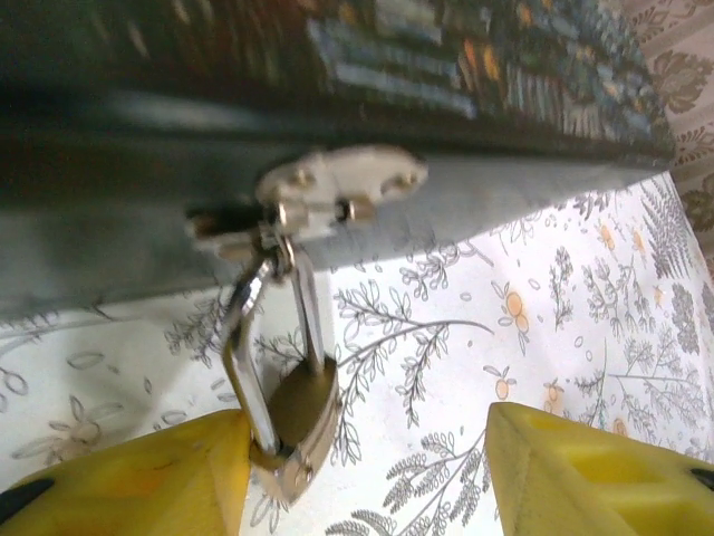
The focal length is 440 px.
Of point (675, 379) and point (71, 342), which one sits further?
point (675, 379)

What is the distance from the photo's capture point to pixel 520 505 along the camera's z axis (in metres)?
0.07

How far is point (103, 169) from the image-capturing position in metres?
0.03

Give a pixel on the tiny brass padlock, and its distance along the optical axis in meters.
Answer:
[292, 423], 0.096 meters

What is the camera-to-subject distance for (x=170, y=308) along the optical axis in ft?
0.36

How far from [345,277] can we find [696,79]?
0.51m

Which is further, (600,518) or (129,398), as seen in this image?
(129,398)

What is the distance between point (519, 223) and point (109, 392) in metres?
0.20

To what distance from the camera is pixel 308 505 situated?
0.12 metres

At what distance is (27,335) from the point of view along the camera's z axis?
0.09 meters

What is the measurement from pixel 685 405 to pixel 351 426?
296 mm

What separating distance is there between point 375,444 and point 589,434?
76mm

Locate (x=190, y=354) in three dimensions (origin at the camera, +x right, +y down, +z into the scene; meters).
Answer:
(-0.043, 0.022, 0.109)

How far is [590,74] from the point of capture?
9.1 centimetres

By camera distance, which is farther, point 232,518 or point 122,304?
point 122,304

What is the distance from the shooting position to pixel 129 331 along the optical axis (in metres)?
0.10

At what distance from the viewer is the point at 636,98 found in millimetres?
108

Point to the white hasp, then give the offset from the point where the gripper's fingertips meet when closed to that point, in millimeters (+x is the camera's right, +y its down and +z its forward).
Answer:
[335,188], offset (-5, -44, -44)

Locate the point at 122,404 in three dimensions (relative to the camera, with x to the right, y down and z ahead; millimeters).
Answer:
(-54, 31, 97)
